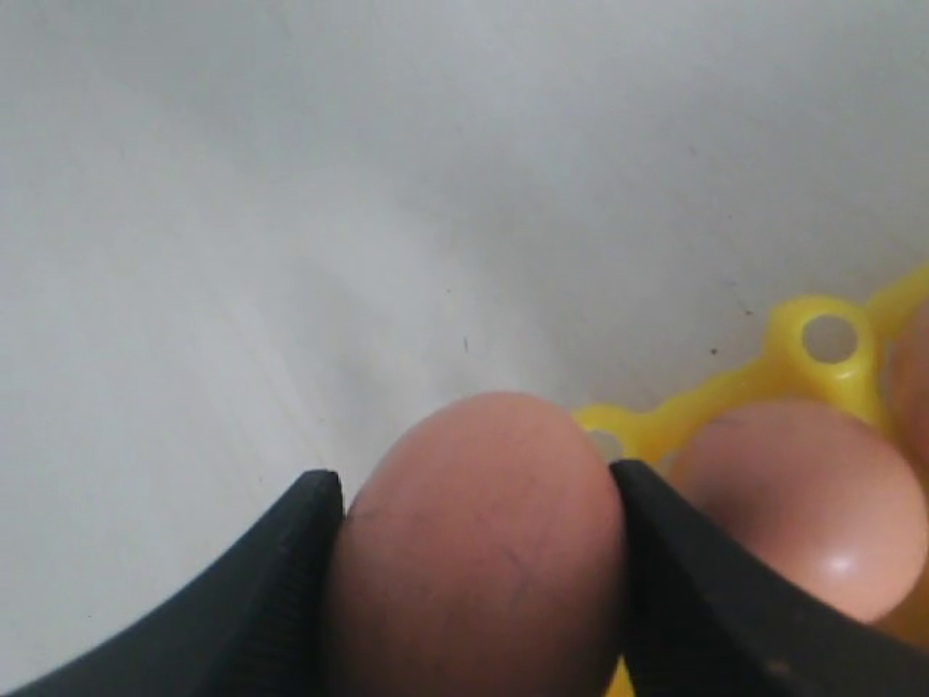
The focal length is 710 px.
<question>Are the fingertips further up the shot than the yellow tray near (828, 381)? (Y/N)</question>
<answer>N.</answer>
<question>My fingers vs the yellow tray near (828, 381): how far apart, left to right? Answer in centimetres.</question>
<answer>right 6.5</answer>
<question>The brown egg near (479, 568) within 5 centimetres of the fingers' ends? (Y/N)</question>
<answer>Y.</answer>
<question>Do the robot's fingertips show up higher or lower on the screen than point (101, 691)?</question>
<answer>Higher.</answer>
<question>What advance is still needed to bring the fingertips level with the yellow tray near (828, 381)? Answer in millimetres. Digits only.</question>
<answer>17</answer>
